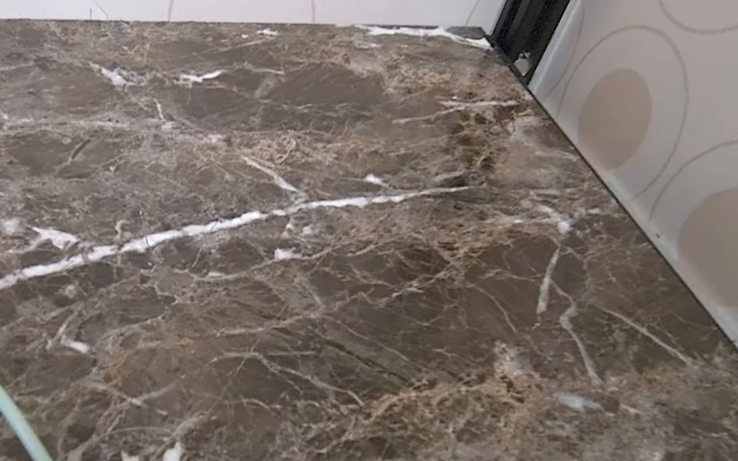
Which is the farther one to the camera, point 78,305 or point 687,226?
point 687,226

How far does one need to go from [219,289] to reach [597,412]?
0.474 feet

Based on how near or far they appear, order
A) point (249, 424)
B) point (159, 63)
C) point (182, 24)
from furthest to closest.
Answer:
point (182, 24)
point (159, 63)
point (249, 424)

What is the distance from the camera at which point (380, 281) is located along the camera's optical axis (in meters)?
0.26

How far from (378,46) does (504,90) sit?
0.260ft

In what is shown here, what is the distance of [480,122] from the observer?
36.5 cm

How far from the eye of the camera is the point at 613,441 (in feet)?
0.75

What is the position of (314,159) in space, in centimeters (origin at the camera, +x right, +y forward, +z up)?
(-3.0, 30.5, 3.2)

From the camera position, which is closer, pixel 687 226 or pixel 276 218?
pixel 276 218

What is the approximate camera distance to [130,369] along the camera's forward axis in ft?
0.63

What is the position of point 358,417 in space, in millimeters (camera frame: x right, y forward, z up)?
(-5, 206, -61)

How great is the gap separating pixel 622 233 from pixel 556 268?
4.8 centimetres

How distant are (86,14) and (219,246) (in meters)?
0.24

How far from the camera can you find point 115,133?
0.28m

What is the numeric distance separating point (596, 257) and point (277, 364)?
0.16 meters

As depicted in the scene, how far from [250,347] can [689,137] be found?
11.52 inches

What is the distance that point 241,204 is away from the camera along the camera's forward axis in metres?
0.27

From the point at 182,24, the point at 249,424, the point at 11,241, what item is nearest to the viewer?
the point at 249,424

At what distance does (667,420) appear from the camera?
243 millimetres

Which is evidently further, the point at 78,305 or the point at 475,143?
the point at 475,143

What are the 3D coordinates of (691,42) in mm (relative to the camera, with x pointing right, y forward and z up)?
(166, 400, 91)

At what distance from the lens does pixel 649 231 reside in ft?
1.36

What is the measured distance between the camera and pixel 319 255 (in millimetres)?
258
